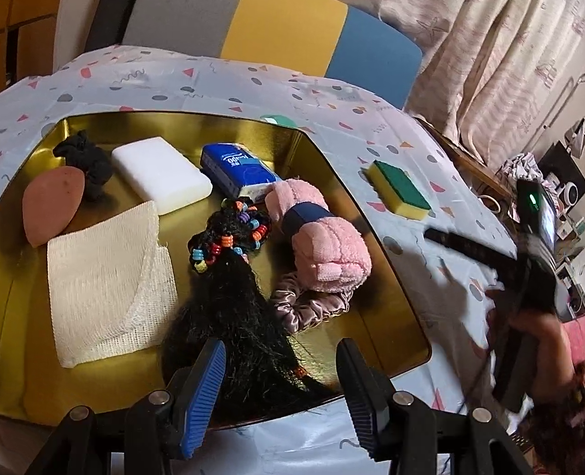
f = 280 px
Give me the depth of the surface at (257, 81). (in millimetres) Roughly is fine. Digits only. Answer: 597
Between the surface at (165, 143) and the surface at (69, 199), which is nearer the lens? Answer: surface at (69, 199)
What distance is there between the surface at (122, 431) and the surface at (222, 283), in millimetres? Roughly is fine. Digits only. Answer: 96
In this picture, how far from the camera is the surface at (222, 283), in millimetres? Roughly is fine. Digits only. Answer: 146
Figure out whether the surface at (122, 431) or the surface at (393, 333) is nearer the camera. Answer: surface at (122, 431)
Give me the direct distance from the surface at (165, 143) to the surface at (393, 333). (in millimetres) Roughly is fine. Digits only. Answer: 260
